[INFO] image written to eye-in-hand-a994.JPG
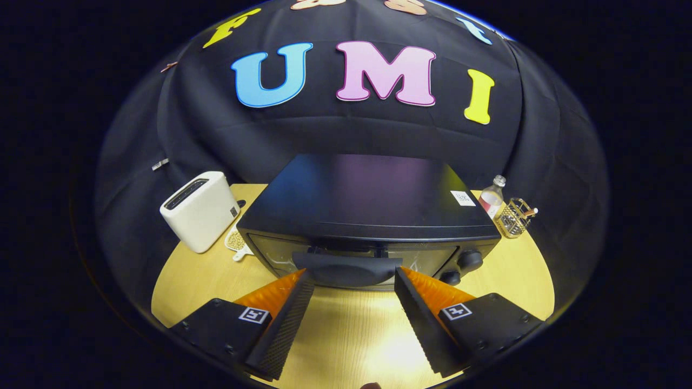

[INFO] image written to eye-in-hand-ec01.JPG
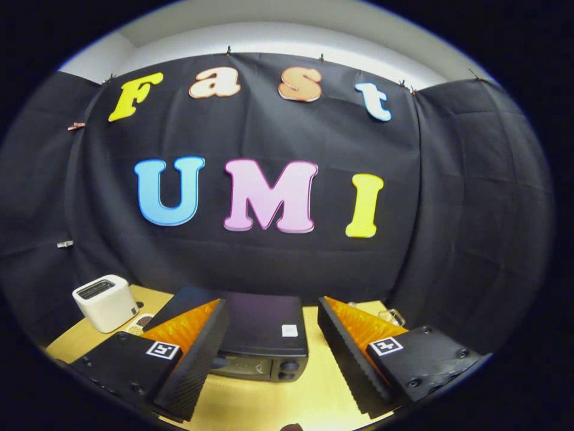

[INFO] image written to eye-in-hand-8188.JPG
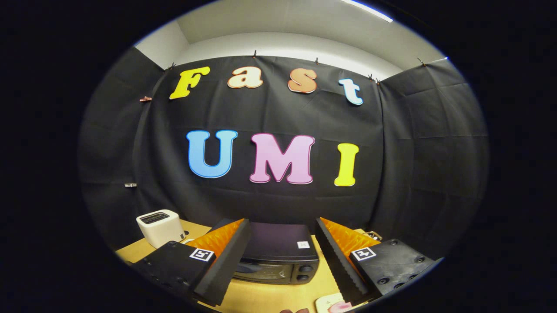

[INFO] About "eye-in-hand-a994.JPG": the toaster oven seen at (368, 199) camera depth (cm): 20.8
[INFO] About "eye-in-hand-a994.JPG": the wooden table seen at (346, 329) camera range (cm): 21.4
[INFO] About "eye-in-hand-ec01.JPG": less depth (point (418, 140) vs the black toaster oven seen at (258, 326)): black toaster oven seen at (258, 326)
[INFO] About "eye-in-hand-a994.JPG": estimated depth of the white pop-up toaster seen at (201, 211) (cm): 31.3
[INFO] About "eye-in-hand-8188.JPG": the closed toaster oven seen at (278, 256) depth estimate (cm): 26.6
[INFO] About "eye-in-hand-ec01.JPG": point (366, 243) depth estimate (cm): 83.1
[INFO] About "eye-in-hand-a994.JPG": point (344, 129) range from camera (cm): 59.1
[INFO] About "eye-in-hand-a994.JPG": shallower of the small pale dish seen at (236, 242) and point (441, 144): small pale dish seen at (236, 242)
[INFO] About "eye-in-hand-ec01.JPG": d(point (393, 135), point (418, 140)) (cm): 19.3
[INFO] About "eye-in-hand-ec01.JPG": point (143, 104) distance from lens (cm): 60.1
